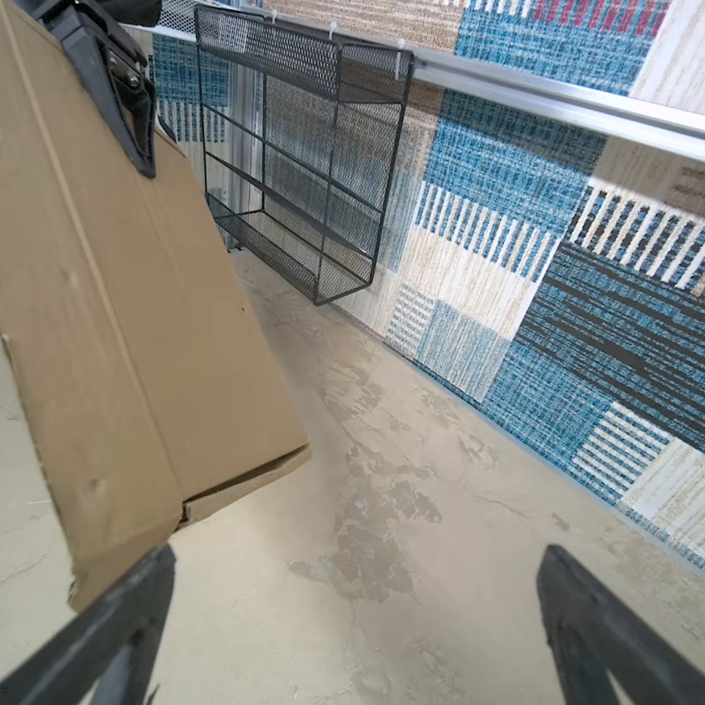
**Question:** Please tell me the depth of the cardboard @ column 163, row 419 as seen from the camera. Answer in cm. No need to be exact.
**Answer:** approximately 18 cm

**Question:** Horizontal alignment with the cardboard @ column 163, row 419 requires moving which way, left or right?
**Answer:** left

